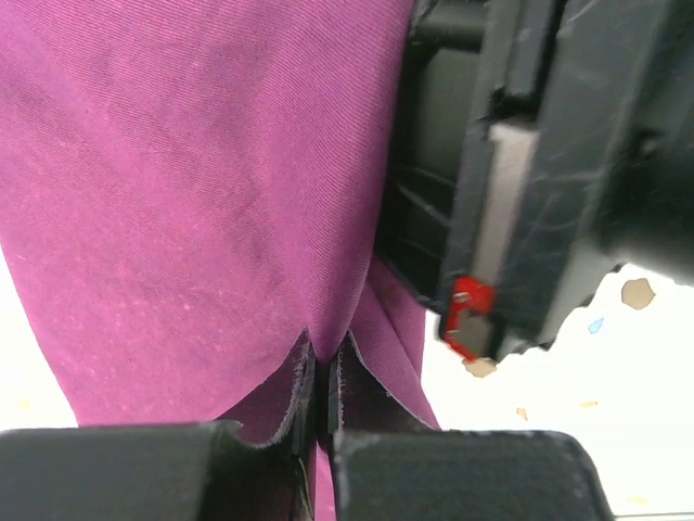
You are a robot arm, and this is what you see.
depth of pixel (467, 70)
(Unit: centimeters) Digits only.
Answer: 8.7
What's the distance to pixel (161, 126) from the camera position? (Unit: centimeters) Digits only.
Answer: 12.5
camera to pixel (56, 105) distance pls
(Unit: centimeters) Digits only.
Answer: 13.2
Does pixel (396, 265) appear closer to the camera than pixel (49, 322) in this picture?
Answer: Yes
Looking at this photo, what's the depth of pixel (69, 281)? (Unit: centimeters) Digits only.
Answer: 16.1
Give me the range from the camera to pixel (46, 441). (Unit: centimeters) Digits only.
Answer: 3.3
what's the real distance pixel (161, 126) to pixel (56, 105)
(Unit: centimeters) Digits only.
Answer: 3.8
